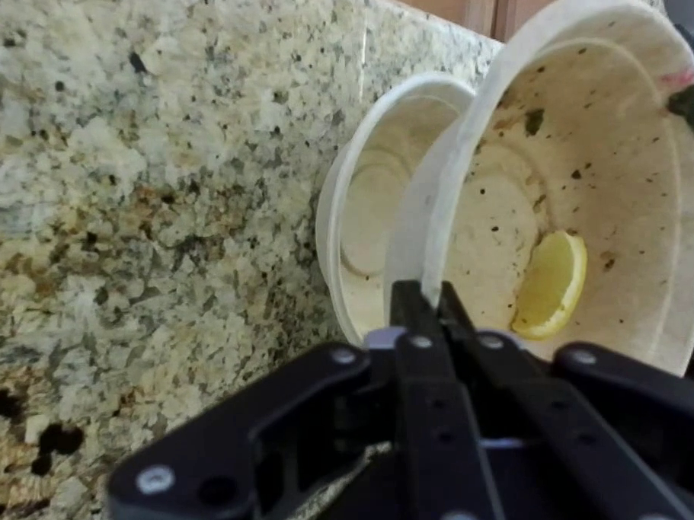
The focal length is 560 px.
Moving the lemon wedge away from the photo's centre by pulling: which side is the puller on, right or left?

right

If the photo were rotated a quarter turn clockwise, would the lemon wedge end up nearer the top or bottom?

bottom

